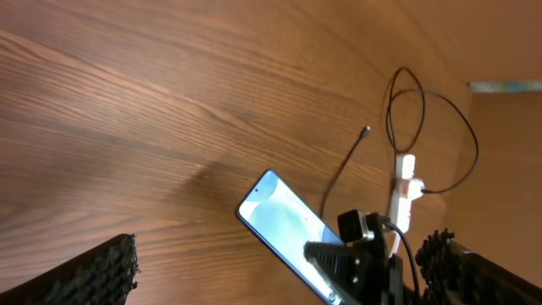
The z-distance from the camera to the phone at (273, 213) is 29.9 cm.
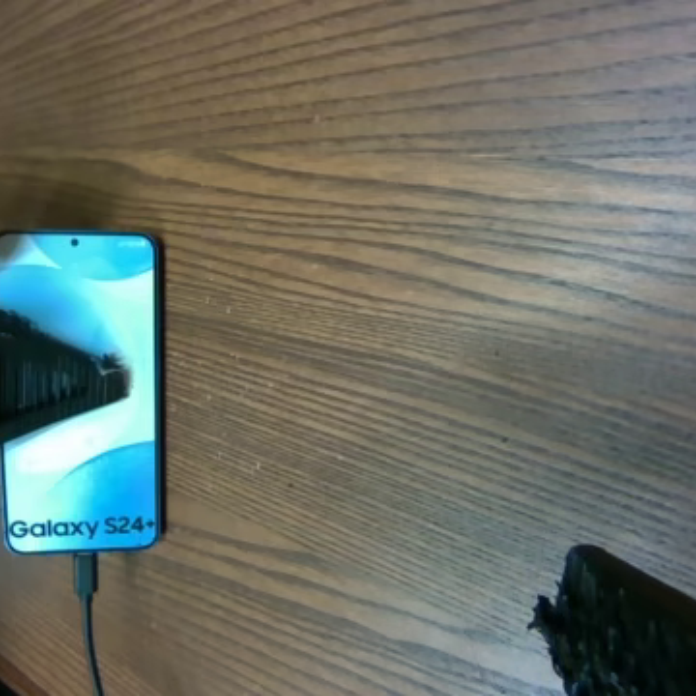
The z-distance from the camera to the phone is 28.9 cm.
